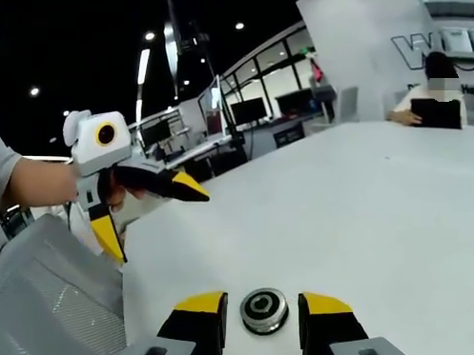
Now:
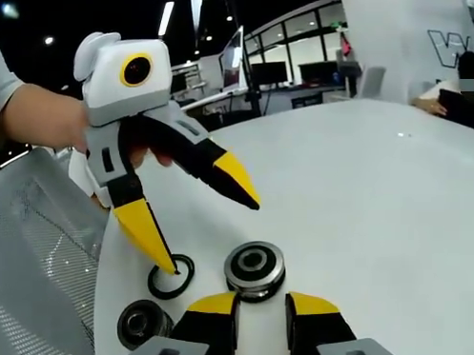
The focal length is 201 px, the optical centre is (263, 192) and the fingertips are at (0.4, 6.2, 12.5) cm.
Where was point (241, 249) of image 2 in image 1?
[252, 296]
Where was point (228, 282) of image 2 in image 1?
[244, 321]
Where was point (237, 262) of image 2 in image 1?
[250, 306]
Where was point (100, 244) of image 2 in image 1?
[121, 302]
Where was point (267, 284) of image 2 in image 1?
[275, 321]
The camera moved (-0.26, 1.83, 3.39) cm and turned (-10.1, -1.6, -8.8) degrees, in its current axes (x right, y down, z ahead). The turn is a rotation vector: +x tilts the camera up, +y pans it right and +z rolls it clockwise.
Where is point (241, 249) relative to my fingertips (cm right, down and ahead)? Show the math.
Match in image 1: (252, 296)
Lens distortion: too large to triangulate
Depth by eye ≈ 14.2 cm
Right of the camera ≈ -1.6 cm
Down from the camera ≈ 4.2 cm
Offset = (right, down, depth) - fingertips = (-1.6, 4.2, 14.2) - (0.4, 6.2, 12.5) = (-2.0, -2.0, 1.7) cm
Between the fingers? no
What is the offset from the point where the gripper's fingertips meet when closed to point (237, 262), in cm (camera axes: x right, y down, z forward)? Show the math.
Match in image 1: (250, 306)
Lens distortion: too large to triangulate
Depth by eye ≈ 13.2 cm
Right of the camera ≈ -1.8 cm
Down from the camera ≈ 4.8 cm
Offset = (right, down, depth) - fingertips = (-1.8, 4.8, 13.2) - (0.4, 6.2, 12.5) = (-2.2, -1.4, 0.7) cm
Between the fingers? maybe
